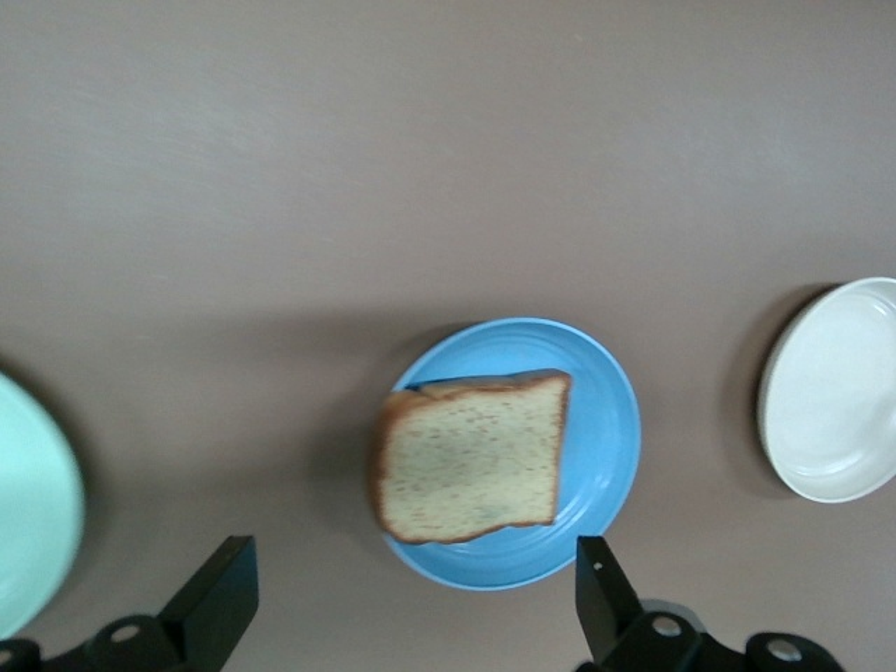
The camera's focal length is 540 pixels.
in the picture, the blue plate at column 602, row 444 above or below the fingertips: above
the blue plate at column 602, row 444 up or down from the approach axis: down
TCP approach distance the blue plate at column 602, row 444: 245mm
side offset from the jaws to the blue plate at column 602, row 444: right 124mm
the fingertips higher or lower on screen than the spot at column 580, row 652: higher
